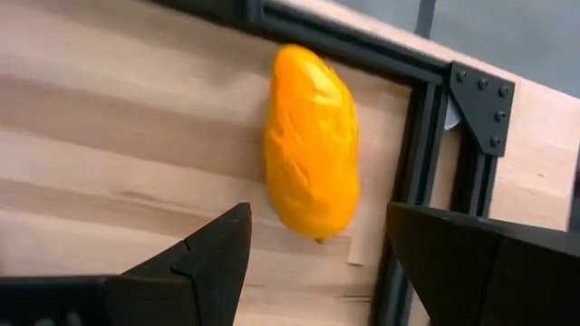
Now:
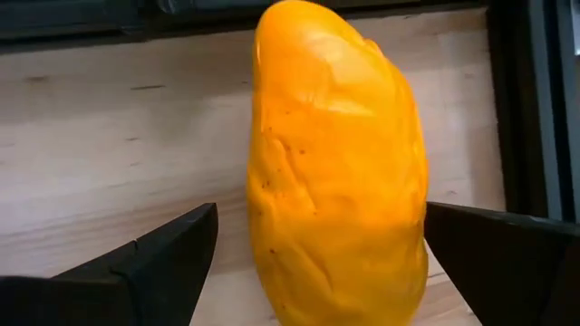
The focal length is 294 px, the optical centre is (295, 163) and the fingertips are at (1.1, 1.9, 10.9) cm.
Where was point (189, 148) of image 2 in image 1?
[222, 93]
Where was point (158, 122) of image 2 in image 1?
[210, 72]
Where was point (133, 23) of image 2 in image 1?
[227, 17]
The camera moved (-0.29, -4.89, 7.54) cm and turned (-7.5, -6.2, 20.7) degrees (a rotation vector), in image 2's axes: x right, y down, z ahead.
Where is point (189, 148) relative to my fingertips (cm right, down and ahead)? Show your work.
Same point in image 1: (222, 93)
Lens distortion: small
Without the rotation = (222, 93) rotated by (7.5, 6.2, -20.7) degrees = (226, 79)
Disparity in y = 79 − 148 = -69 px
Pixels from centre = 79 − 163 = -84 px
Depth = (focal length × move down − pixels from centre × move ahead) / disparity = (294 × (-4.89) − (-84) × 7.54) / (-69) = (-1437.66 − (-633.36)) / (-69) = -804.3 / (-69) = 11.7 cm
Right of the camera = (x − centre x) × depth / focal length = (189 − 295) × 11.7 / 294 = -4.2 cm
Down from the camera = (y − centre y) × depth / focal length = (148 − 163) × 11.7 / 294 = -0.6 cm
Offset = (right, down, depth) − fingertips = (-4.2, -0.6, 11.7) − (1.1, 1.9, 10.9) = (-5.3, -2.5, 0.8) cm
Between the fingers? no
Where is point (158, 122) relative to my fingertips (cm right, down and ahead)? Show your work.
Same point in image 1: (210, 72)
Lens distortion: small
Without the rotation = (210, 72) rotated by (7.5, 6.2, -20.7) degrees = (207, 64)
Disparity in y = 64 − 122 = -58 px
Pixels from centre = 64 − 163 = -99 px
Depth = (focal length × move down − pixels from centre × move ahead) / disparity = (294 × (-4.89) − (-99) × 7.54) / (-58) = (-1437.66 − (-746.46)) / (-58) = -691.2 / (-58) = 11.9 cm
Right of the camera = (x − centre x) × depth / focal length = (158 − 295) × 11.9 / 294 = -5.5 cm
Down from the camera = (y − centre y) × depth / focal length = (122 − 163) × 11.9 / 294 = -1.7 cm
Offset = (right, down, depth) − fingertips = (-5.5, -1.7, 11.9) − (1.1, 1.9, 10.9) = (-6.6, -3.6, 1.0) cm
Between the fingers? no
